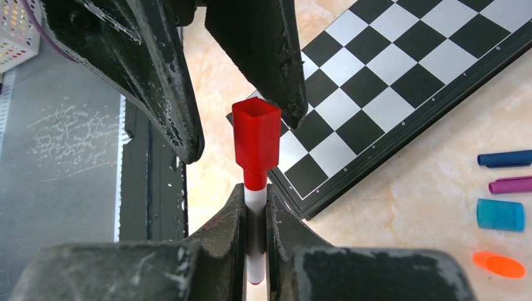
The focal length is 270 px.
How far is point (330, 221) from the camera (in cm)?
30.3
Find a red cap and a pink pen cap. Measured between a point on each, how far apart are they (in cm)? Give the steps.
Red cap: at (255, 115), depth ~ 8.7 cm
Pink pen cap: at (517, 184), depth ~ 24.1 cm
Offset across the image ~ 23.3 cm
Depth offset = 24.1 - 8.7 = 15.4 cm
Distance = sqrt(offset across the image**2 + depth offset**2) = sqrt(23.3**2 + 15.4**2) = 27.9 cm
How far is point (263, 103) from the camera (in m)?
0.09
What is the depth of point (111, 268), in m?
0.03
